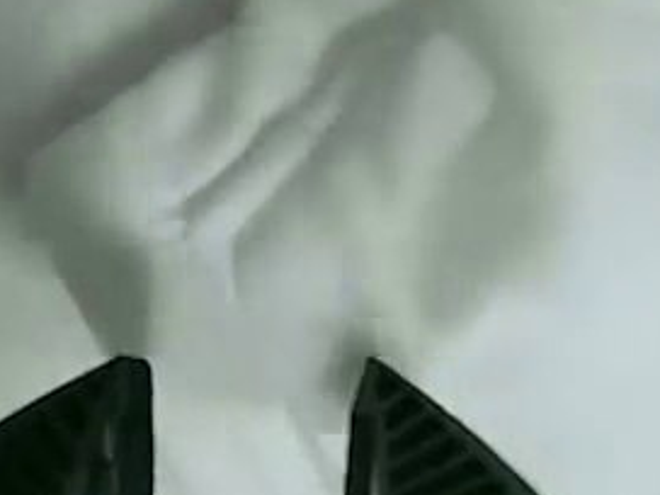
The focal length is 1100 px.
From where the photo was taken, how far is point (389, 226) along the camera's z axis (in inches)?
5.13

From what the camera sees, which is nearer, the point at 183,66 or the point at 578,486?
the point at 183,66

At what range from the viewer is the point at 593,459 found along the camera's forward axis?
14.9cm

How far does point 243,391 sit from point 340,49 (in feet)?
0.153

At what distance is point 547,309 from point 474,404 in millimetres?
16

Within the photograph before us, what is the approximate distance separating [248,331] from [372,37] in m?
0.040

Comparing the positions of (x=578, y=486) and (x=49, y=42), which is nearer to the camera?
(x=49, y=42)

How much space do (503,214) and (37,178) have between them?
2.12 inches

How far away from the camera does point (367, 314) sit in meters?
0.136

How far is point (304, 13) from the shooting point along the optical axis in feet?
0.387

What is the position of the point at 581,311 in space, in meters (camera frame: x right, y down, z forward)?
(0.030, 0.008, 0.137)

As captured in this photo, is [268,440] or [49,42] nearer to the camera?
[49,42]

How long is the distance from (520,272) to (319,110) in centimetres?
3.2

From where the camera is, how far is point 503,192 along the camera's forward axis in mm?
129

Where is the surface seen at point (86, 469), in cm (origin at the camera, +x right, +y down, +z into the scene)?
(-2.5, 2.3, 11.2)

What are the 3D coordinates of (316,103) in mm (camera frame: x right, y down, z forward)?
(-1, -16, 123)

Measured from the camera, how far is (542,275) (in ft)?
0.441

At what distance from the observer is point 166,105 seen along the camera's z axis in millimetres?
122

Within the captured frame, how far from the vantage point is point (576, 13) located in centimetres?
12.0

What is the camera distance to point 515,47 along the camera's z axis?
0.121 metres
